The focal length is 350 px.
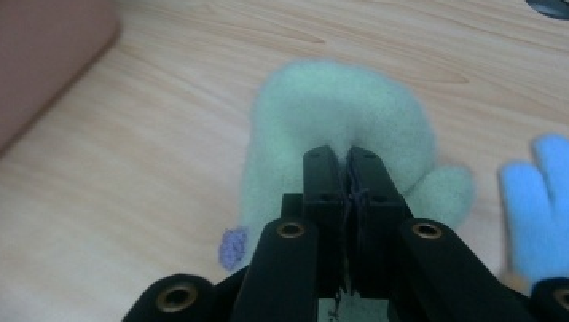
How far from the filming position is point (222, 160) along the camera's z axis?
20.2 centimetres

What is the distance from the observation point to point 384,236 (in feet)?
0.259

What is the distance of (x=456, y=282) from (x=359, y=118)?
3.79 inches

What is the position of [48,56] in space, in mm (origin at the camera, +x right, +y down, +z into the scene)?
(-146, -65, 221)

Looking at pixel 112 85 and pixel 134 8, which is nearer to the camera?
pixel 112 85

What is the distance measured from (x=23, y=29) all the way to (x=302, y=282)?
0.747 ft

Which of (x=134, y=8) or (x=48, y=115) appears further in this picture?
(x=134, y=8)

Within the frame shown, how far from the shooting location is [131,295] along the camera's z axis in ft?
0.562

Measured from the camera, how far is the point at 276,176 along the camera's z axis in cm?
14.4

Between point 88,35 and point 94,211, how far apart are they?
0.407 ft

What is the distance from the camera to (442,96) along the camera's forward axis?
0.675 ft

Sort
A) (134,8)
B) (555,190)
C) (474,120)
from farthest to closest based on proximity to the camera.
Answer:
(134,8), (474,120), (555,190)

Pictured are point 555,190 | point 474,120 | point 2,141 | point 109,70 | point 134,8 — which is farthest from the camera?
point 134,8

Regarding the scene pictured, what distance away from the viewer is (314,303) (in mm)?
57

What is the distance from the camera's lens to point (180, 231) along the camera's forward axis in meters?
0.184

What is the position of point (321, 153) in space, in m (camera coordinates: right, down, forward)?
(0.012, -0.002, 0.116)

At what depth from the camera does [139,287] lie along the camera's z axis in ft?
0.566

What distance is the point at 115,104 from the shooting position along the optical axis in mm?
232

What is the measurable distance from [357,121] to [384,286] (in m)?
0.080

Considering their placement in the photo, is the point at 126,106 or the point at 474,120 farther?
the point at 126,106

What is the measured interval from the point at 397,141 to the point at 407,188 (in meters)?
0.024

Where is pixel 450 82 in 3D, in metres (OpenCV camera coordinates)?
(0.104, -0.049, 0.210)

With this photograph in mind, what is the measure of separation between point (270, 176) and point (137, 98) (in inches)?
5.22
